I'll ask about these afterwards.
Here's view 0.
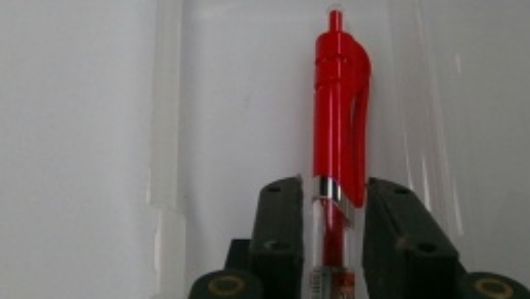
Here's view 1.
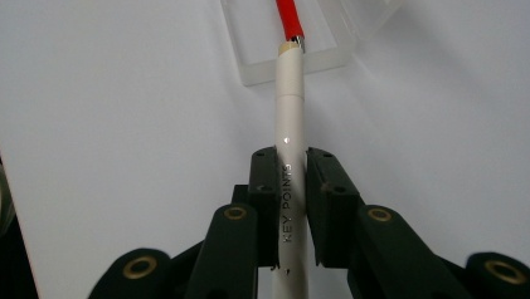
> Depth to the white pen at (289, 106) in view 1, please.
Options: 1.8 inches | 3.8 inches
3.8 inches
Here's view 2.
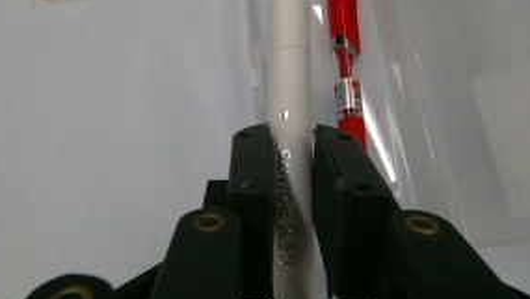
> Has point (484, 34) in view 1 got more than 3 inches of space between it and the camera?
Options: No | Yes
Yes
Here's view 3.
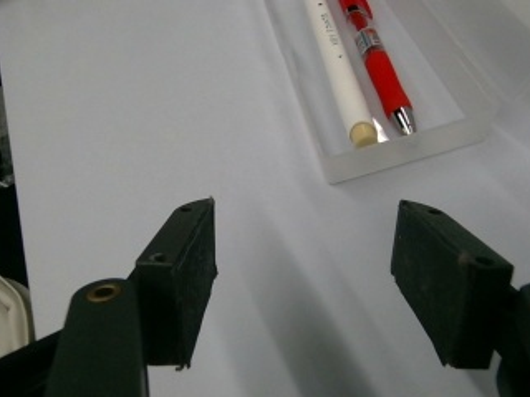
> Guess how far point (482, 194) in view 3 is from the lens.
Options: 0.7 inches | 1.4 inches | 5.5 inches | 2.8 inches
5.5 inches
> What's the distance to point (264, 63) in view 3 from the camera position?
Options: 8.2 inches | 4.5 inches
8.2 inches
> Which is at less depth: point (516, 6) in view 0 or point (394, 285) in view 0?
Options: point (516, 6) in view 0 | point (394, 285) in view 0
point (394, 285) in view 0
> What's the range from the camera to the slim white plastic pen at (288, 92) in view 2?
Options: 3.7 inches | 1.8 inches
3.7 inches
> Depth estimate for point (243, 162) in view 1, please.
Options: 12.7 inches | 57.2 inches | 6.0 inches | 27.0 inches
6.0 inches
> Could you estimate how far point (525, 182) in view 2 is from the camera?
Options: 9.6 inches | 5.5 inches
5.5 inches
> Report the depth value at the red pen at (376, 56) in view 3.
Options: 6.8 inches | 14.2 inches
6.8 inches
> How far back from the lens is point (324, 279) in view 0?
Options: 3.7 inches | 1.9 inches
3.7 inches
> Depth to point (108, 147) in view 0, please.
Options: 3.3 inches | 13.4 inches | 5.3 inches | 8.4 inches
5.3 inches
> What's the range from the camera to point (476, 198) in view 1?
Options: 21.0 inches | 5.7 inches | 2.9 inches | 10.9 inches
5.7 inches
